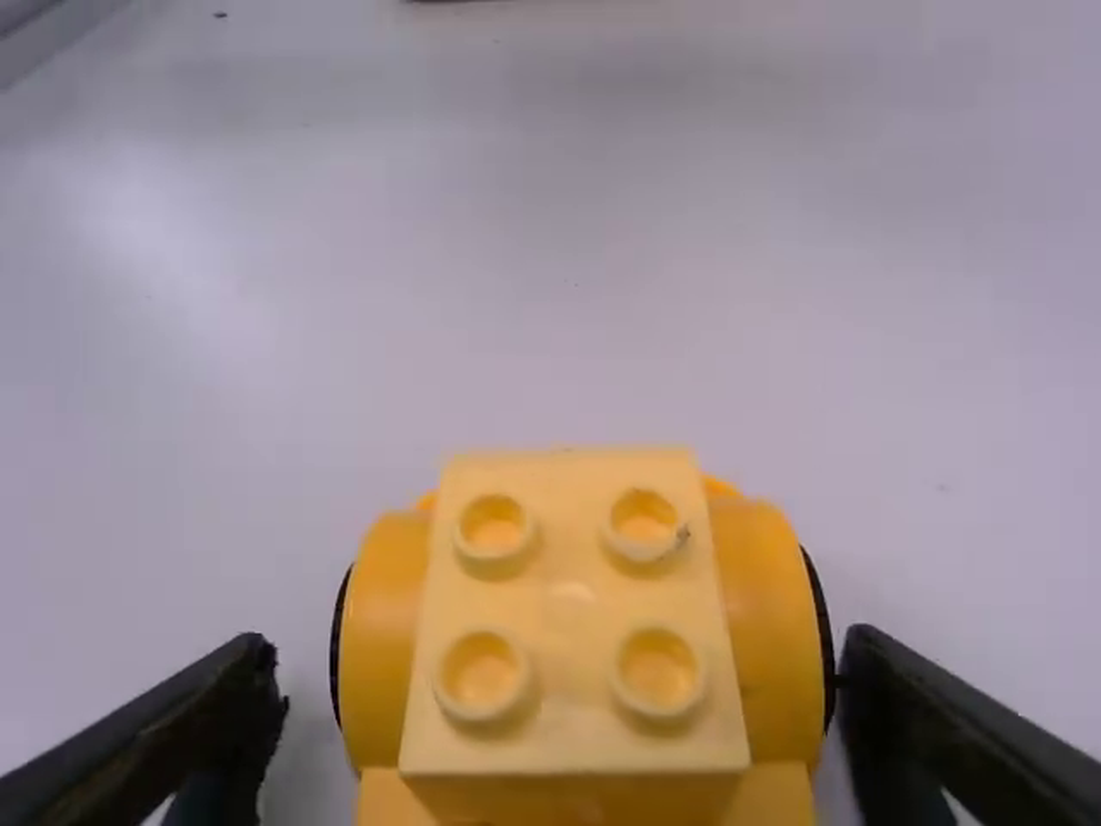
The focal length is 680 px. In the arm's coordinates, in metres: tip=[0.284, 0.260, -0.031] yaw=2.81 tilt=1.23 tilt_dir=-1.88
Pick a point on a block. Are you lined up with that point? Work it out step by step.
Block: pixel (575, 680)
Where the gripper would land if it went straight down: (557, 668)
Gap right in the picture ≈ 0.004 m
Gap up in the picture ≈ -0.014 m
Picture right, in the arm's axes = (cos(yaw), sin(yaw)) = (cos(2.81), sin(2.81)) = (-0.946, 0.326)
Picture up, in the arm's axes = (-sin(yaw), cos(yaw)) = (-0.326, -0.946)
Move = gap right · picture right + gap up · picture up = 0.004 · (-0.946, 0.326) + (-0.014) · (-0.326, -0.946) = (0.001, 0.015) m
Target = tip + move = (0.284, 0.260) + (0.001, 0.015) = (0.285, 0.275) m
Distance to move = √(0.001² + 0.015²) = 0.015 m
Lined up (within 0.02 m)? 0.015 < 0.02, so yes
